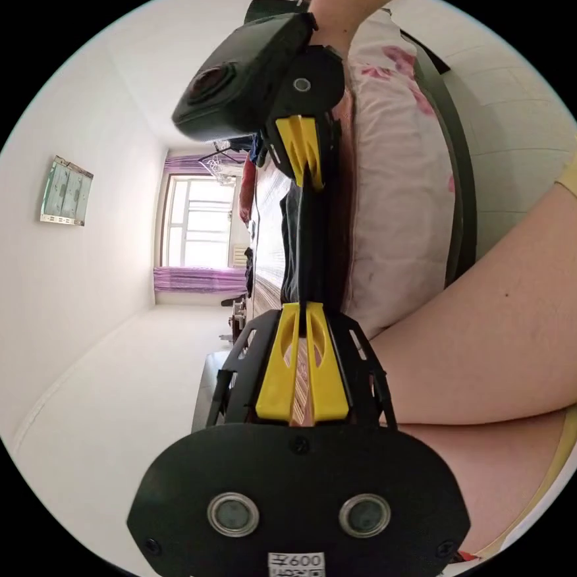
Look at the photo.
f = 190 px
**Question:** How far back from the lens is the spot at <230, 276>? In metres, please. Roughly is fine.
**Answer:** Approximately 5.0 m.

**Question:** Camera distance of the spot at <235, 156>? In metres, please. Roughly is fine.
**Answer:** Maybe 3.5 m.

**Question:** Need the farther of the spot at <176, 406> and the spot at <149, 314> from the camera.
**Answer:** The spot at <149, 314> is more distant.

